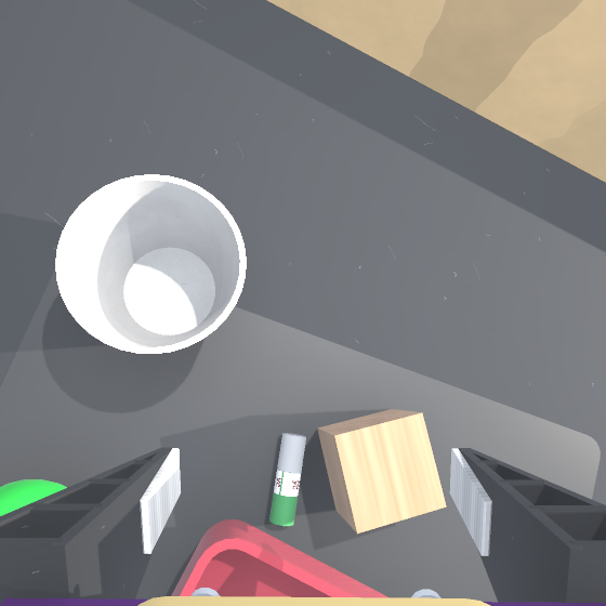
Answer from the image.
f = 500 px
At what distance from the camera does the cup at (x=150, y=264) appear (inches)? 12.0in
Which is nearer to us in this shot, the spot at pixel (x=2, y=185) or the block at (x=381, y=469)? The block at (x=381, y=469)
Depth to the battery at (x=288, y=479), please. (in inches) 11.3in
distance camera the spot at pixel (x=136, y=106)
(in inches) 12.7in
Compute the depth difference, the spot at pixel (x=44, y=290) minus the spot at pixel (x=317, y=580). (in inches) 1.5in
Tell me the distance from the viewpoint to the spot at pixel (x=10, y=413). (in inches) 11.1in
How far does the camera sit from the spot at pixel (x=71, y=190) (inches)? 12.1in
